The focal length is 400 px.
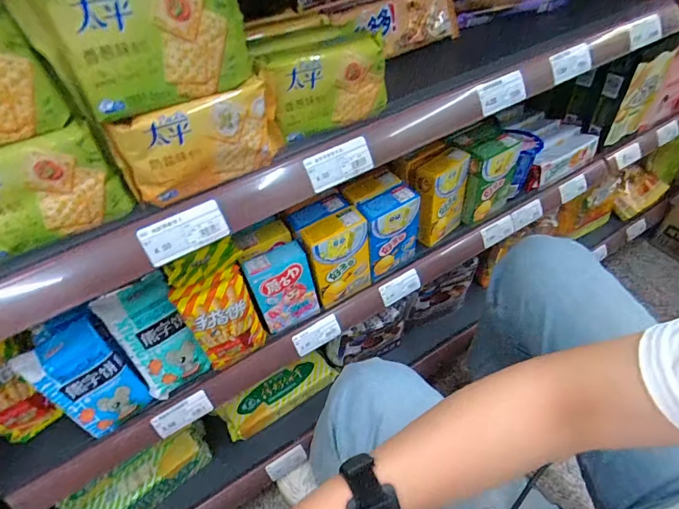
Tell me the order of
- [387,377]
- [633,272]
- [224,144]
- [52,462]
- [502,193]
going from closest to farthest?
[224,144] < [387,377] < [52,462] < [502,193] < [633,272]

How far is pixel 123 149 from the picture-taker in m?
0.338

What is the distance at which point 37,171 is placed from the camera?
32.1 cm

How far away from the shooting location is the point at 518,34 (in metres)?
0.672

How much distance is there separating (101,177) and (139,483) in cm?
59.5

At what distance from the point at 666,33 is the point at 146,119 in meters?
0.795

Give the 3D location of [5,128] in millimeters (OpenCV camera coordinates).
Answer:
(-250, -94, 298)

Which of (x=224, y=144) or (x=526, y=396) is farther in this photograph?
(x=224, y=144)

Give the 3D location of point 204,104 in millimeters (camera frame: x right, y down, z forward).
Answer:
(-116, -130, 344)

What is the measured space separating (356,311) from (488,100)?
38.0 cm

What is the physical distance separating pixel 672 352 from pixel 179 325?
52.1cm

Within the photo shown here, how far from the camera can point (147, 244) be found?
376 mm

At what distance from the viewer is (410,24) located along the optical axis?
559 millimetres

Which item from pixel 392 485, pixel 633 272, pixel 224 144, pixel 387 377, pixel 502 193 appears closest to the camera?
pixel 392 485

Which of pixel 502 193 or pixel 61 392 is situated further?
pixel 502 193

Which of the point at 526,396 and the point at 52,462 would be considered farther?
the point at 52,462

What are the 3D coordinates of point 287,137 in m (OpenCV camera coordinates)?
(-0.056, -0.127, 0.433)

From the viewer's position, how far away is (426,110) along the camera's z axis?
475mm

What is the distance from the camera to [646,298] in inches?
42.67

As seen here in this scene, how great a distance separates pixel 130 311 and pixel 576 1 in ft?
2.727

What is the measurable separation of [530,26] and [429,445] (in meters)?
0.686

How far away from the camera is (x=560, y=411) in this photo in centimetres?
28.6

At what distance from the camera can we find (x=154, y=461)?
2.342 feet
